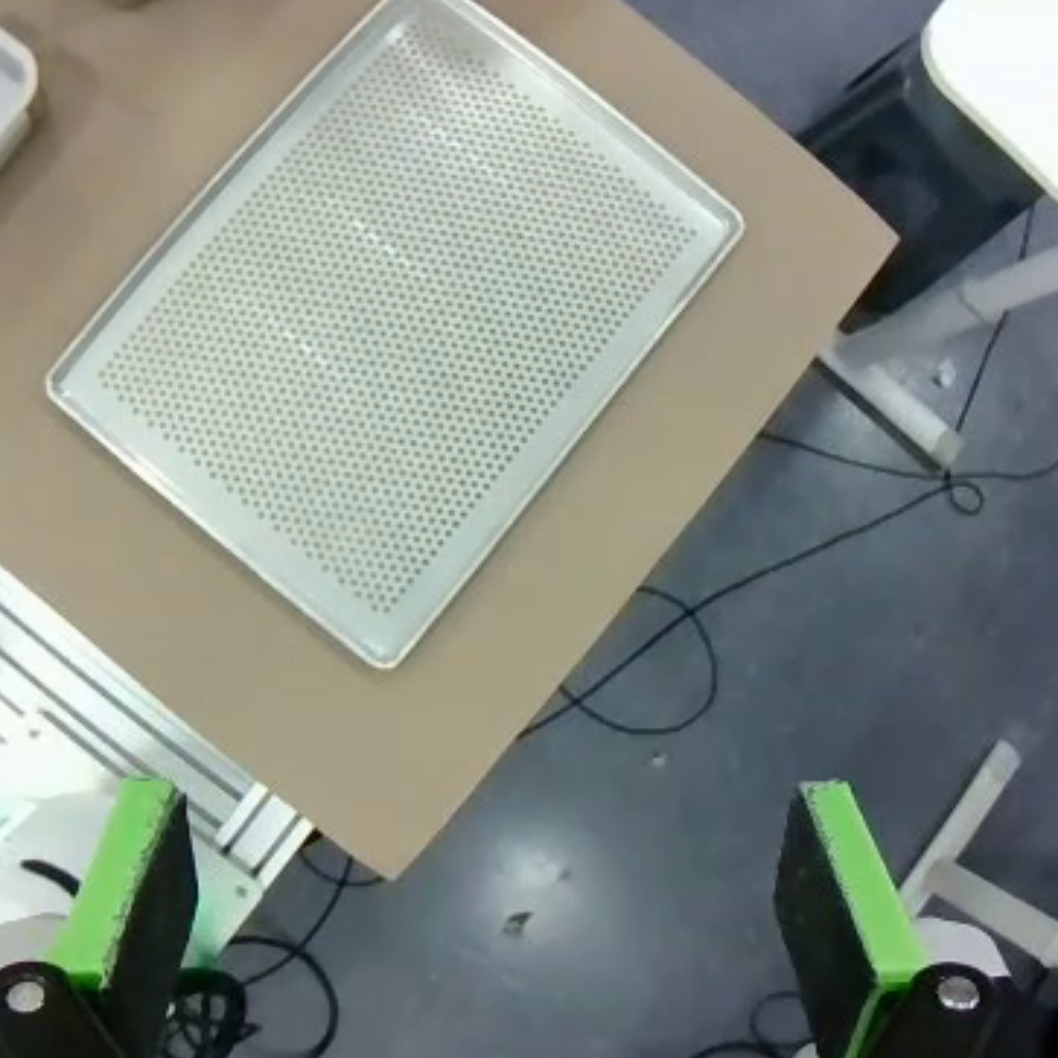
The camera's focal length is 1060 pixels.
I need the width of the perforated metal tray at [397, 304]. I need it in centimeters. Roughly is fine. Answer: Looks like 41 cm.
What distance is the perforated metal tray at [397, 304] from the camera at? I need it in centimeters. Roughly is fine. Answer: Roughly 71 cm from the viewpoint.
